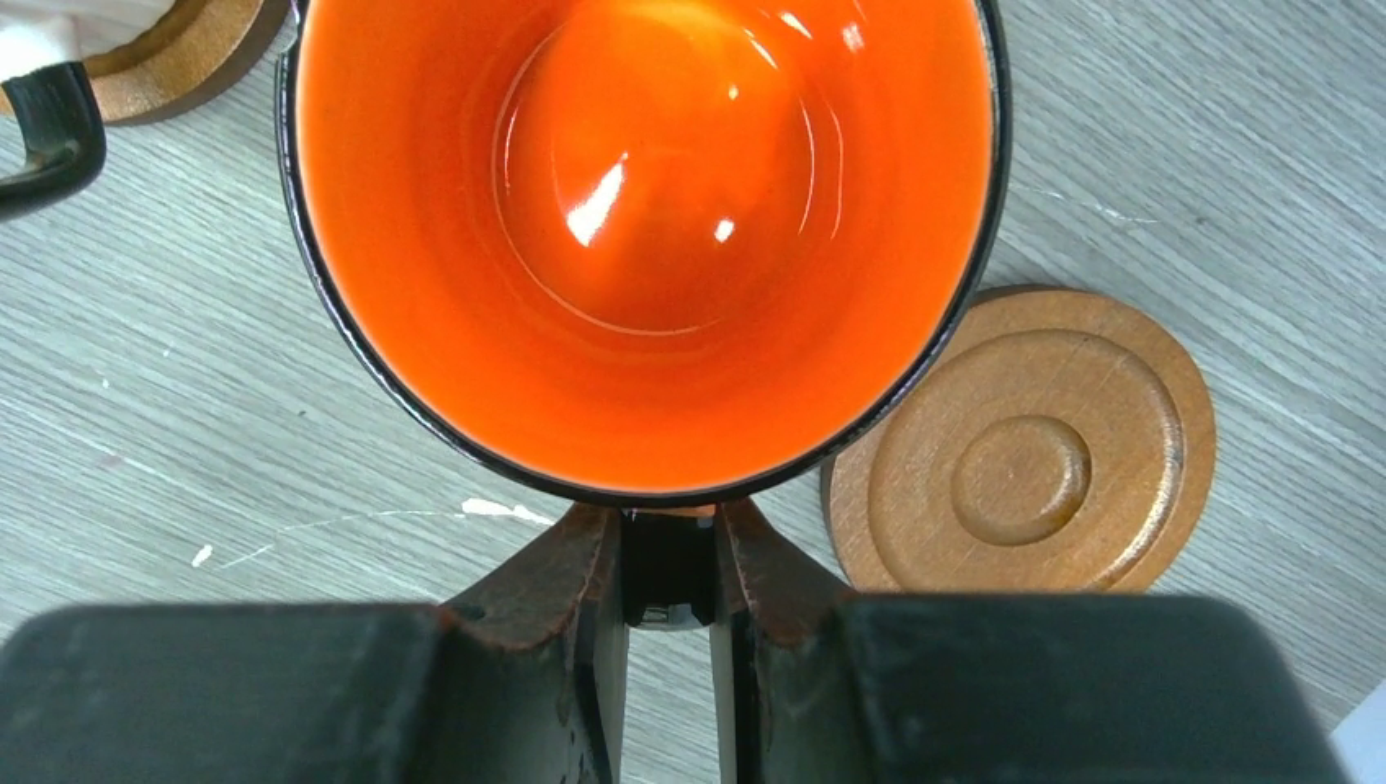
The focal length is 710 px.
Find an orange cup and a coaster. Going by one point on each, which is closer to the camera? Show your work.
Orange cup: pixel (648, 200), depth ≈ 16.0 cm
Coaster: pixel (1027, 481), depth ≈ 19.9 cm
Compare the depths: 16.0 < 19.9
Answer: orange cup
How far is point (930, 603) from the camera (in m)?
0.034
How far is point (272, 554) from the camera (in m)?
0.203
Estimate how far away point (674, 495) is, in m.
0.098
